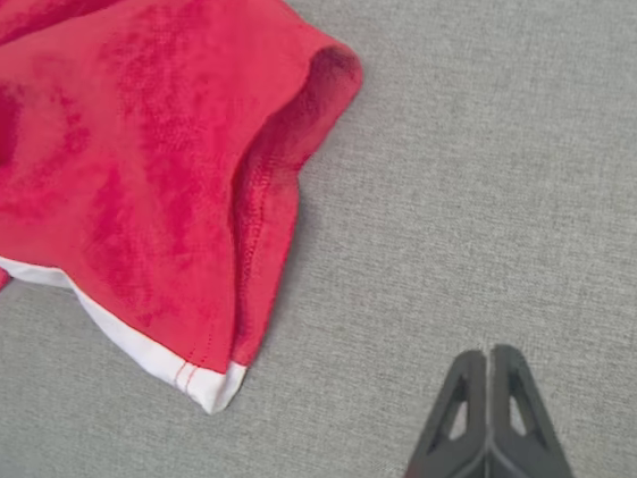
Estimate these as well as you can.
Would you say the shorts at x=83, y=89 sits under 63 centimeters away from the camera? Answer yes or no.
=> Yes.
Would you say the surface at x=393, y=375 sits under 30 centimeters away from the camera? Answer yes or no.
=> Yes.
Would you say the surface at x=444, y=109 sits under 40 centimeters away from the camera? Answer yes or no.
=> Yes.
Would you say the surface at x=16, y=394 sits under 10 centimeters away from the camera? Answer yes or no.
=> No.
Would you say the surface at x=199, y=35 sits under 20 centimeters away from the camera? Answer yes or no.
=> No.
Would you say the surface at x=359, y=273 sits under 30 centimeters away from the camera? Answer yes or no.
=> Yes.
